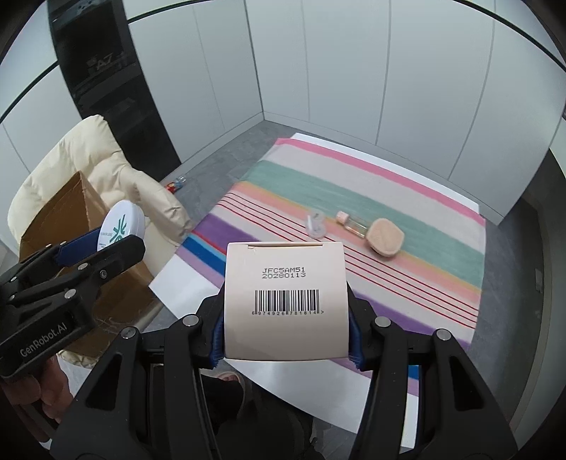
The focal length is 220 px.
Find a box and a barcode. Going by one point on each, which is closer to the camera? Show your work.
Box: pixel (120, 312), depth ≈ 31.3 cm
Barcode: pixel (299, 300), depth ≈ 8.2 cm
Depths: 8.2 < 31.3
Closer to the camera: barcode
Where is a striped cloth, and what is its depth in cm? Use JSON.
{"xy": [429, 288], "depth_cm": 30.1}
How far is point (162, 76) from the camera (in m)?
0.816
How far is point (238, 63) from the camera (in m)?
1.128
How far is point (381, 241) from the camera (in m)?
0.332
